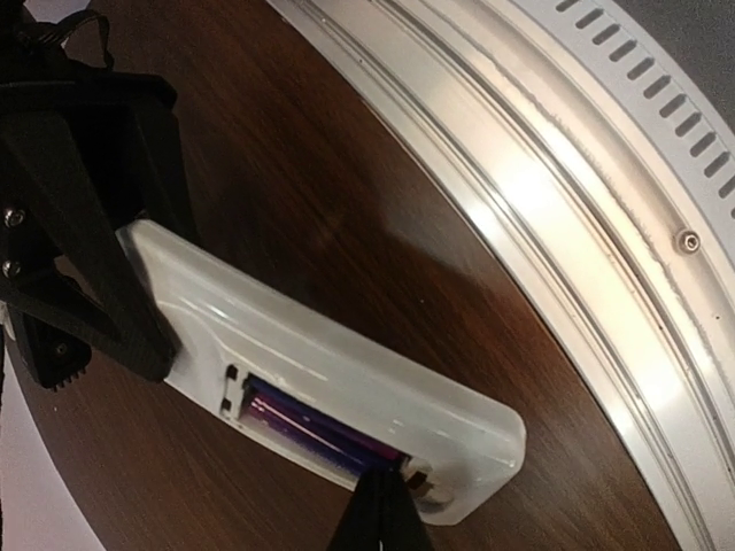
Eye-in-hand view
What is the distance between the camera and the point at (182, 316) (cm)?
8.8 cm

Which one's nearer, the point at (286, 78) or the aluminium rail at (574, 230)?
The aluminium rail at (574, 230)

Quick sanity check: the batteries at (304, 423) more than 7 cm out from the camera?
Yes

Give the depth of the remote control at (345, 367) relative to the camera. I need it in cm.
8.4 cm

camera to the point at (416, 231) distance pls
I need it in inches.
7.0 in

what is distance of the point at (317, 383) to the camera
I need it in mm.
85 mm

